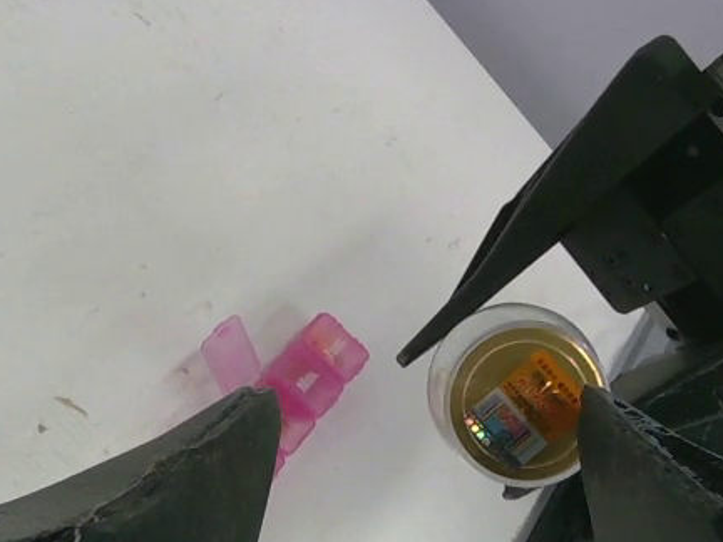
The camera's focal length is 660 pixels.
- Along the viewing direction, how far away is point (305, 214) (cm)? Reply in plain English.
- That's 44.3cm.
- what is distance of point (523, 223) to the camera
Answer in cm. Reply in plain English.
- Maybe 19.1cm.
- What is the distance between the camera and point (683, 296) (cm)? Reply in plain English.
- I'd estimate 21.5cm.
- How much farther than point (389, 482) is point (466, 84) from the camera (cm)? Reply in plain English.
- Point (466, 84) sits 22.6cm further back.
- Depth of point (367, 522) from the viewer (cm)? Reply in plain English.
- Approximately 36.1cm.
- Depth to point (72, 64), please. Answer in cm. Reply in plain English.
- About 41.0cm.
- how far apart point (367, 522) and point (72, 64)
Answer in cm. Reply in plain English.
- About 31.7cm, straight-line.
